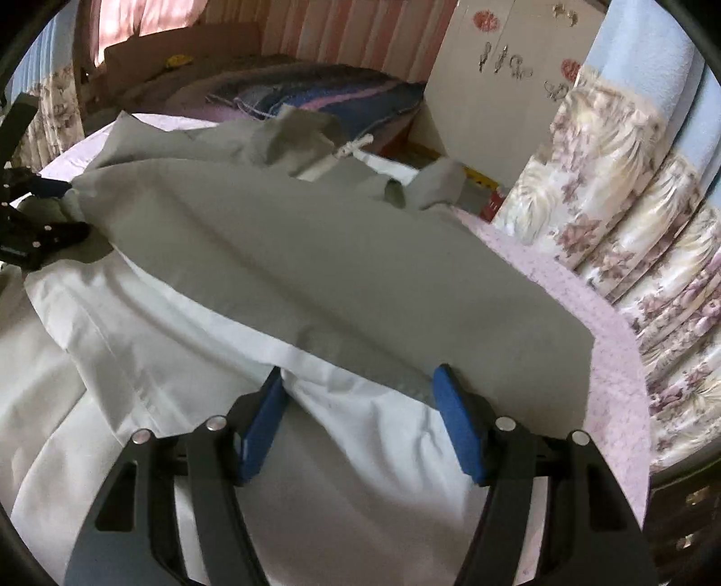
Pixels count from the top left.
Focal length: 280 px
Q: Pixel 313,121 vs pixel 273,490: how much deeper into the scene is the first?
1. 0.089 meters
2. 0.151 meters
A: 2. 0.151 meters
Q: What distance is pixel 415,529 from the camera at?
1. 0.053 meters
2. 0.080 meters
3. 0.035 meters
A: 2. 0.080 meters
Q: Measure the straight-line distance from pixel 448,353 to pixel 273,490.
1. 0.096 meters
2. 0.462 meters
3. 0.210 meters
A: 1. 0.096 meters
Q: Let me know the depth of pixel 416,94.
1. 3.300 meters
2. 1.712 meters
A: 2. 1.712 meters
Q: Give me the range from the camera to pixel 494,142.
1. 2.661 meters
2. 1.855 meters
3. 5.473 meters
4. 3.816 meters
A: 2. 1.855 meters
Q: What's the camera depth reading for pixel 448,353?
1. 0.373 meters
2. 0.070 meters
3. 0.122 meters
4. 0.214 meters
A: 3. 0.122 meters
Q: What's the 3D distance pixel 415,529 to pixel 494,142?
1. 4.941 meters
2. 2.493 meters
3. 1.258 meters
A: 2. 2.493 meters
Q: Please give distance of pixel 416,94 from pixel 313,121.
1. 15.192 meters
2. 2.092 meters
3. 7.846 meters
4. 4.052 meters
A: 2. 2.092 meters
